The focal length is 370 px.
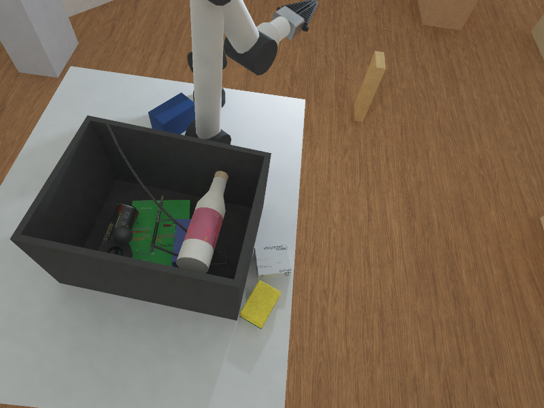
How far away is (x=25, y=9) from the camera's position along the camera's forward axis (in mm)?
2041

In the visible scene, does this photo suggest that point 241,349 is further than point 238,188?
No

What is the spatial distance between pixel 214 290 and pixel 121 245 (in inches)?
10.27

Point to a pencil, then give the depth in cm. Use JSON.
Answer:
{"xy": [156, 224], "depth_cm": 86.5}

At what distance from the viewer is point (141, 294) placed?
78.0 cm

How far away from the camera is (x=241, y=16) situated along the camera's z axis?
697 mm

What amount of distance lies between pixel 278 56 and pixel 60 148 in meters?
2.096

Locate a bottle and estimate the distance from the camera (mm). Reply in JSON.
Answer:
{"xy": [204, 228], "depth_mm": 700}

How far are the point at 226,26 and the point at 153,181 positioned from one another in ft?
1.397

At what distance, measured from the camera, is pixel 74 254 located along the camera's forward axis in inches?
25.20

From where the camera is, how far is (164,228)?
0.883m

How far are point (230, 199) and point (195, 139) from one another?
214 millimetres

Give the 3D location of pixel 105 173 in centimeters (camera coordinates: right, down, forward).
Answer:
(-40.3, -7.5, 90.2)

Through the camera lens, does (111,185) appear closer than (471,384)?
Yes

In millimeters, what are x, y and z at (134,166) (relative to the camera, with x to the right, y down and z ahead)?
(-333, -90, 904)

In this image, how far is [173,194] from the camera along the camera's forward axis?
96.4cm

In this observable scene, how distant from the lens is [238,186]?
895 mm

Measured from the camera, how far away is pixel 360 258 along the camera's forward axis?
1969 millimetres

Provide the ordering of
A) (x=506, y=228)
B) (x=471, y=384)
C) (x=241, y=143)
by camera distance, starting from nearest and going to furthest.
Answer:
(x=241, y=143)
(x=471, y=384)
(x=506, y=228)

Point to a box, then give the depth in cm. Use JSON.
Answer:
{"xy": [272, 262], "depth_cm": 86.6}
